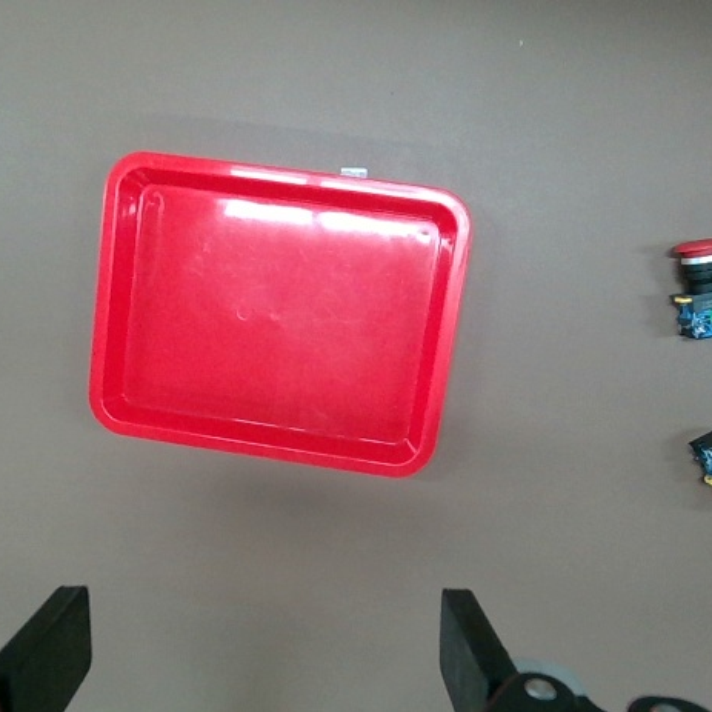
From the image, the width of the red tray @ (277, 306) is estimated at thirty-three centimetres.
From the lens, the red tray @ (277, 306) is about fifty-seven centimetres away.
